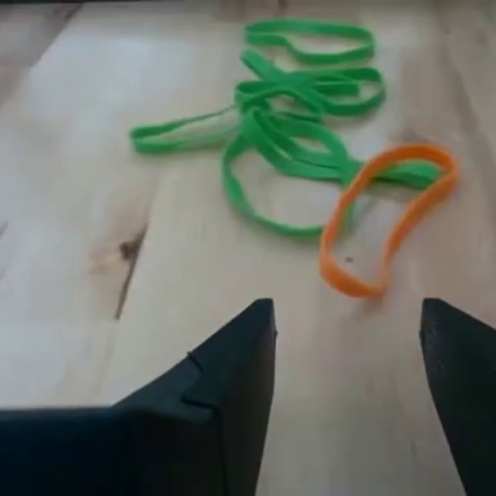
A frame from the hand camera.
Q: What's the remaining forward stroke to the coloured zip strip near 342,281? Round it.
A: roughly 3 centimetres
